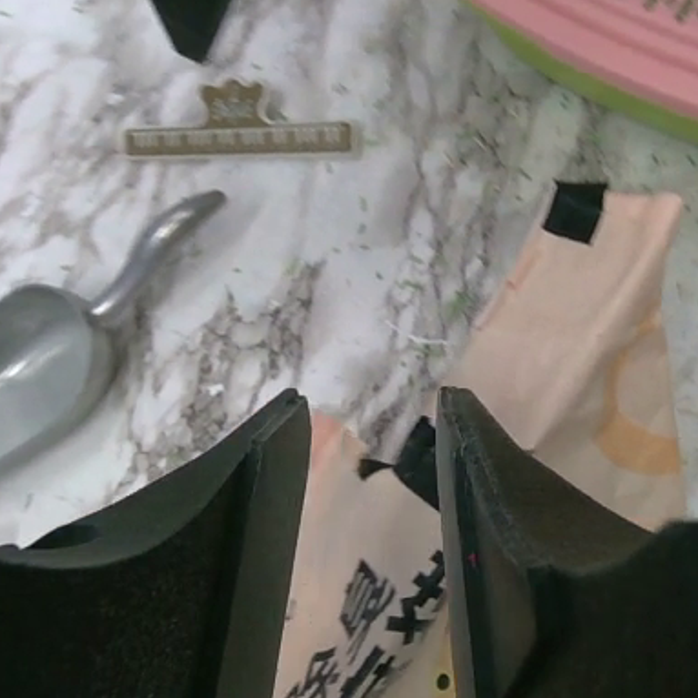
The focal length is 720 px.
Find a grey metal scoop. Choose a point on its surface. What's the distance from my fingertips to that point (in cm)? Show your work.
Where the fingertips would meet: at (371, 404), depth ≈ 14.9 cm
Grey metal scoop: at (28, 374), depth ≈ 41.5 cm
Forward = object depth − fingertip depth = 41.5 − 14.9 = 26.6 cm
Right of the fingertips ≈ -21.4 cm
Down from the fingertips ≈ 1.6 cm
Straight-line distance = √(forward² + right² + down²) = √(26.6² + (-21.4)² + 1.6²) = 34.2 cm
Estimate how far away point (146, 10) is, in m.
0.461
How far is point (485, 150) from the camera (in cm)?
38.4
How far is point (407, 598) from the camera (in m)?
0.182
